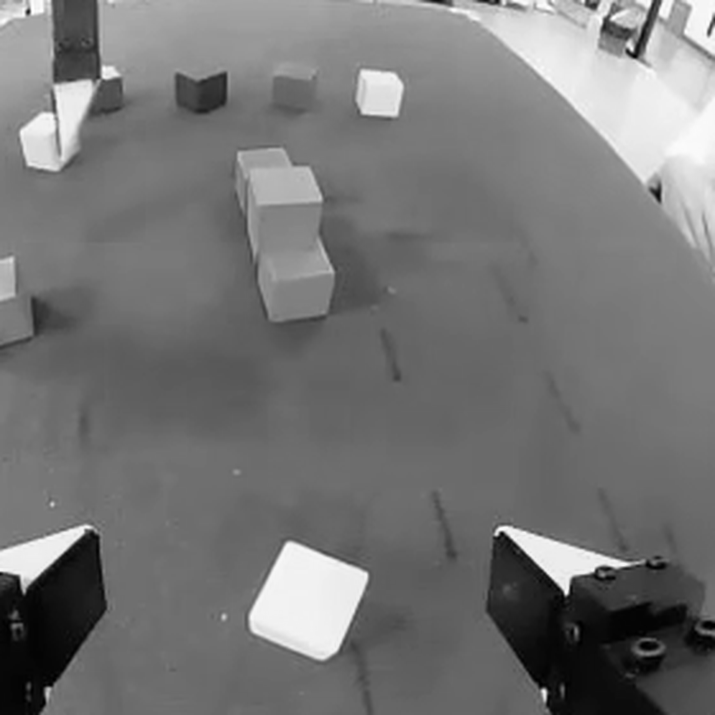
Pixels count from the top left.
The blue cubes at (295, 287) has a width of 1.4 inches.
